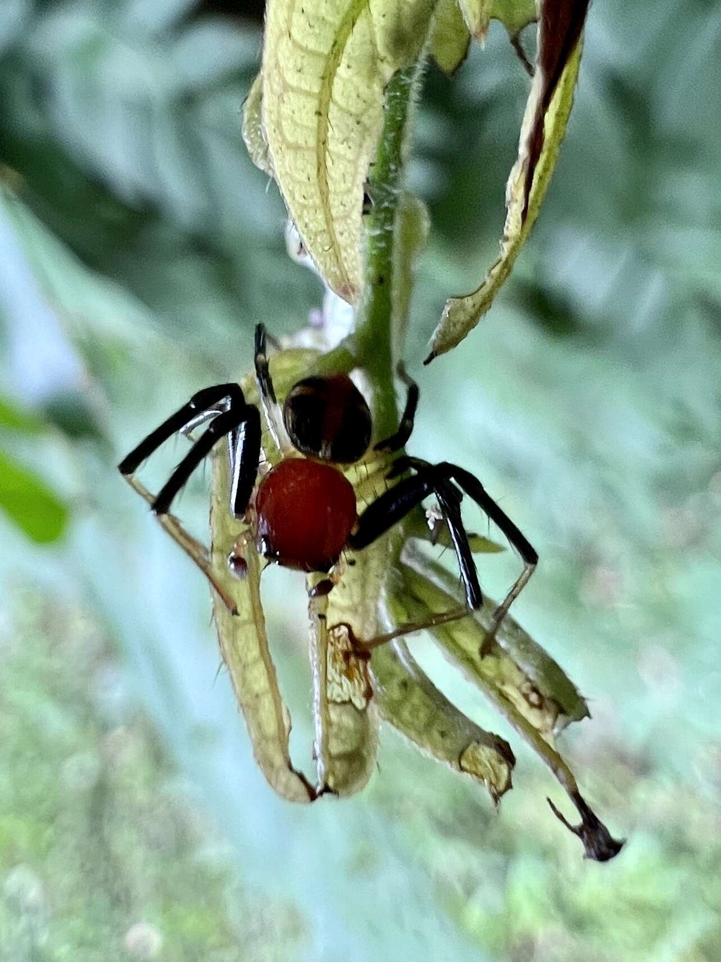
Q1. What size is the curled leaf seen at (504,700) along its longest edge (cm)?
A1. 1.2 cm

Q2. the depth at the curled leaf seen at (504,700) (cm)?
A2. 4.3 cm

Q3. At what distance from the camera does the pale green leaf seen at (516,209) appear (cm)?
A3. 3.7 cm

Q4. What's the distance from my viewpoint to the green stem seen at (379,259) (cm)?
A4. 4.4 cm

